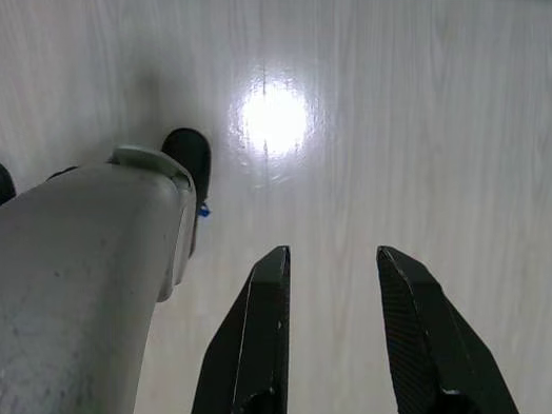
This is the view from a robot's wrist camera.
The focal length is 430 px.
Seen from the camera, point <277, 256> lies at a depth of 101 millimetres.
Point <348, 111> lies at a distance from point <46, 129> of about 424 millimetres.
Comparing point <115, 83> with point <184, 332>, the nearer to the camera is point <115, 83>.
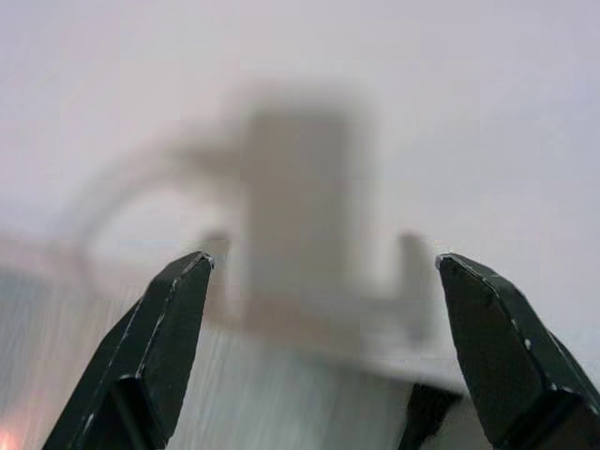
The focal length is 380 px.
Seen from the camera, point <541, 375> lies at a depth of 67 millimetres.
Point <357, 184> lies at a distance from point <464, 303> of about 63 millimetres.
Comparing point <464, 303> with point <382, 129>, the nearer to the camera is point <464, 303>.
